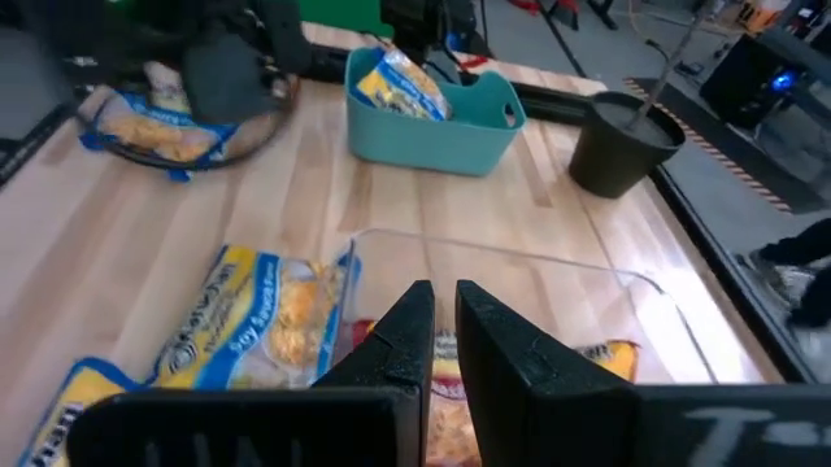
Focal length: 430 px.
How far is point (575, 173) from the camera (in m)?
0.55
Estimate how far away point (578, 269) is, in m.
0.45
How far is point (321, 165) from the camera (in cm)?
46.7
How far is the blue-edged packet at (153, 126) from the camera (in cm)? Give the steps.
Actual size ≈ 12.8 cm
Edge pixels: (92, 118), (230, 138)
Size in pixels = sqrt((230 - 92)^2 + (138 - 118)^2) = 139 px
Distance = focal length * actual size / size in pixels = 430 * 12.8 / 139 = 39.6 cm
